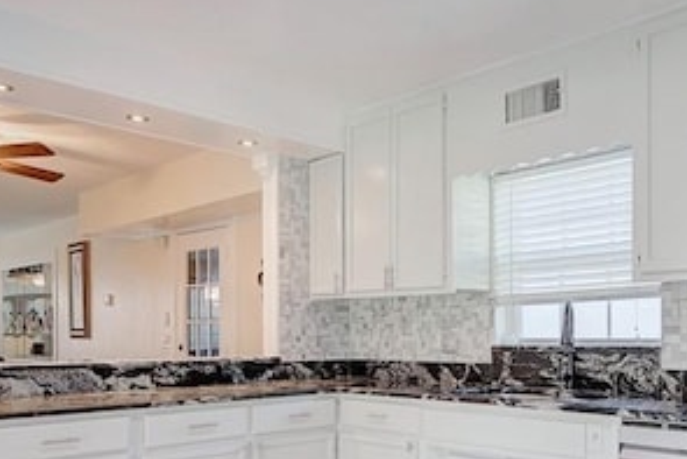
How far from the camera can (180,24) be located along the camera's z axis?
3.09m

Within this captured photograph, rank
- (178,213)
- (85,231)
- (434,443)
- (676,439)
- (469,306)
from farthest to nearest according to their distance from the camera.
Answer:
(85,231) > (178,213) > (469,306) > (434,443) > (676,439)

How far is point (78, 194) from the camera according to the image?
6.98 metres

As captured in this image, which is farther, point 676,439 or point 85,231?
point 85,231

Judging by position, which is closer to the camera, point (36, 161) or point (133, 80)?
point (133, 80)

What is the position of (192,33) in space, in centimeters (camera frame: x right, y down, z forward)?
(-62, -80, 318)

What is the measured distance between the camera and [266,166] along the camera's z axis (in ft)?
14.0

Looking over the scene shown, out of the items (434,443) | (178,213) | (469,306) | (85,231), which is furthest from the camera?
(85,231)

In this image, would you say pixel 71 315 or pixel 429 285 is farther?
pixel 71 315

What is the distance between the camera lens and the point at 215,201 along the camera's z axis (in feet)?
16.9

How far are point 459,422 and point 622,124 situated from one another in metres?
1.42

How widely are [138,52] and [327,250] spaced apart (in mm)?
1451

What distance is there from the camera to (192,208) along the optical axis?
538cm

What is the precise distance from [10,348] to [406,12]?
8486 mm

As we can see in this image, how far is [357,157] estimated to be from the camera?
403 centimetres

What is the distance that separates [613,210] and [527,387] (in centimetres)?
93

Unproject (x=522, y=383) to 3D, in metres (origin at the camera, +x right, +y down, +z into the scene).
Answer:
(0.89, 0.76, 3.32)

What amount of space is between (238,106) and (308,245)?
1.00 metres

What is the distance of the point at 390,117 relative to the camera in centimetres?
387

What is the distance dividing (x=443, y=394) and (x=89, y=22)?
213cm

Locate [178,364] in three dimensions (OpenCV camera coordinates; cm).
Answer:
(-85, 72, 369)

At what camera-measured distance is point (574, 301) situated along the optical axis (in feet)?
10.7

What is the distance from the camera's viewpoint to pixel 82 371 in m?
3.41
